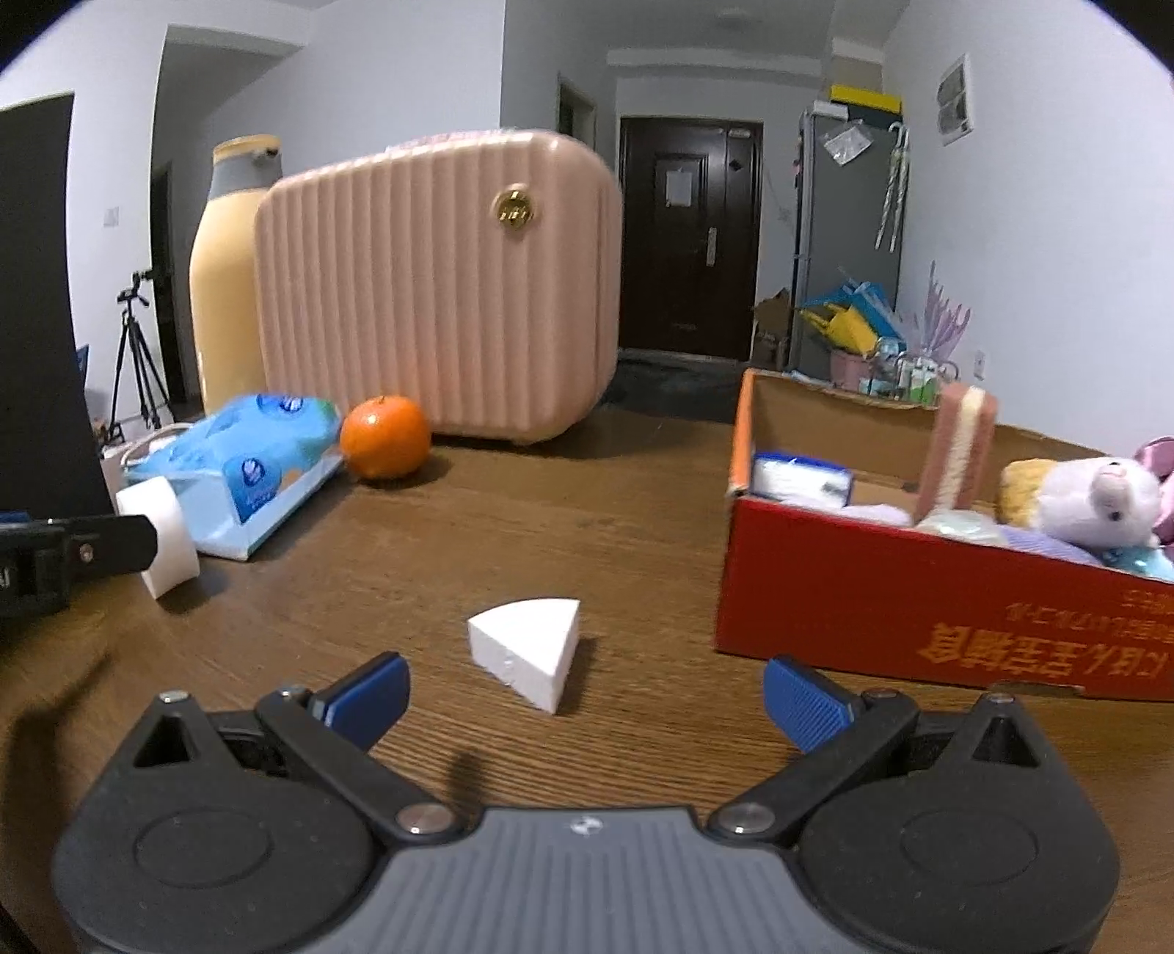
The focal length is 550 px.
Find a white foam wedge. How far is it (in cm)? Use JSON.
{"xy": [530, 646], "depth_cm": 19.1}
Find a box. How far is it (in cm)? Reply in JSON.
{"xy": [881, 588], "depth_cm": 18.2}
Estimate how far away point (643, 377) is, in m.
1.226
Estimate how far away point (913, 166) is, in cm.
192.8
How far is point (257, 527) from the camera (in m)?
0.274
